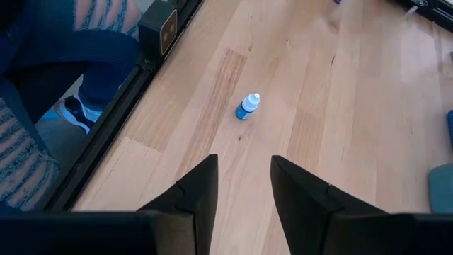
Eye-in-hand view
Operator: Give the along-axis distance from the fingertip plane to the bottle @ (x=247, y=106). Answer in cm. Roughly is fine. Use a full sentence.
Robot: Along the tool axis, the bottle @ (x=247, y=106) sits beyond the tool tip by 17 centimeters.
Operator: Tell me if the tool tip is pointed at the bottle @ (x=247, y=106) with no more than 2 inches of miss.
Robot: yes
